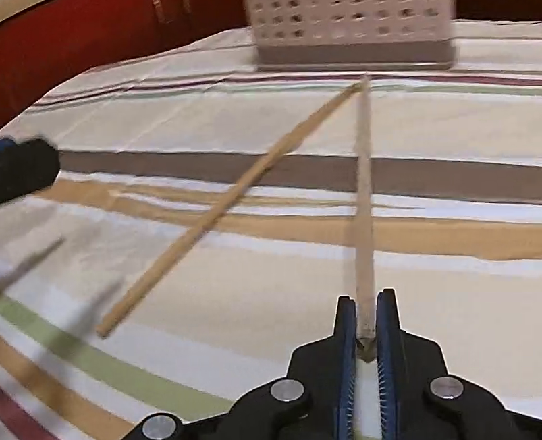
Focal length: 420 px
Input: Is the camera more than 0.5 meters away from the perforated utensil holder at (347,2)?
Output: no
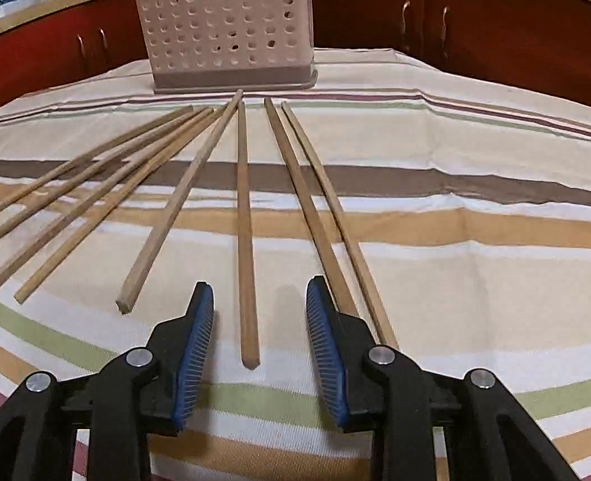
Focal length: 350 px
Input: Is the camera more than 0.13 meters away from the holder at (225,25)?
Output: yes
